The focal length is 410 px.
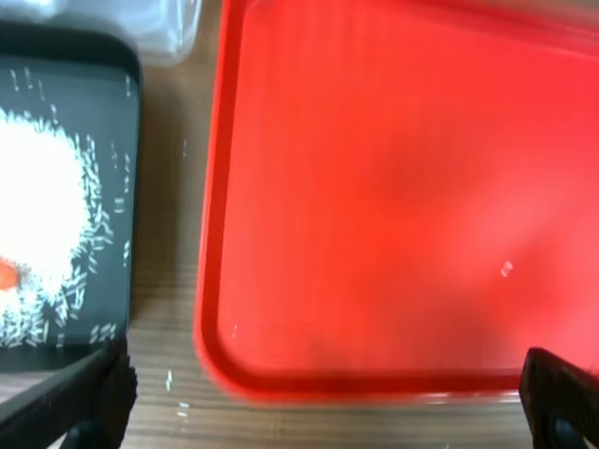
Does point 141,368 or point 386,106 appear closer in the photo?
point 141,368

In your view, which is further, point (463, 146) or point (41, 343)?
point (463, 146)

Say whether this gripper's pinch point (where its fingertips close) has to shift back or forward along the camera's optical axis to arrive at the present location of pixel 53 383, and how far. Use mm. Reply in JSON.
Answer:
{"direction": "back", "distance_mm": 19}

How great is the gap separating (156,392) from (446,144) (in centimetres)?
25.8

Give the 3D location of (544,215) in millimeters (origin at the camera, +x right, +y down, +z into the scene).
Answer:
(192, -7, 302)

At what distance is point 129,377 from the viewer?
9.8 cm

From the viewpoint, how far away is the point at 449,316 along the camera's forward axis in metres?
0.28

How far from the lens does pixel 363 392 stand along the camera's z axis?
10.34 inches

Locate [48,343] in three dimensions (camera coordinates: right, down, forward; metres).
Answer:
(-0.145, 0.069, 0.244)

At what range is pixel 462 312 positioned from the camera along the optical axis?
0.940 ft

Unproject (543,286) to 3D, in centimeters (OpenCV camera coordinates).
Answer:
(18.8, 4.8, 29.8)

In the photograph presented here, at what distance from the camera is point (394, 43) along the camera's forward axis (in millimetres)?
291

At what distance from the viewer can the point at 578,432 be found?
7.1 centimetres

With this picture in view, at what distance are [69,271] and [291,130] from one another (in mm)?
162

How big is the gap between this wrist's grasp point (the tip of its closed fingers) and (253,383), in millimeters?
176

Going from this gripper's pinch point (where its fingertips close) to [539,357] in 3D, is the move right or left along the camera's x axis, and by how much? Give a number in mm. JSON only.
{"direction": "right", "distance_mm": 47}

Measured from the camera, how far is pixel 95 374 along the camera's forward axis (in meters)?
0.08

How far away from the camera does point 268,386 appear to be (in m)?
0.26

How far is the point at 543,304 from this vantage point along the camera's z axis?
0.30 metres

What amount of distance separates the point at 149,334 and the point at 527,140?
0.31 metres

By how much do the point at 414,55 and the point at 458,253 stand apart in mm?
150

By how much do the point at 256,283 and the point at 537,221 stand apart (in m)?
0.22

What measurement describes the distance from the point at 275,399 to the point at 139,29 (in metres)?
0.25

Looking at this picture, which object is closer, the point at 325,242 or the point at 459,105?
the point at 325,242

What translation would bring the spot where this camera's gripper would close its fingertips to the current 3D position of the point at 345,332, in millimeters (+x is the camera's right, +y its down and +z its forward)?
(25, 39, 177)
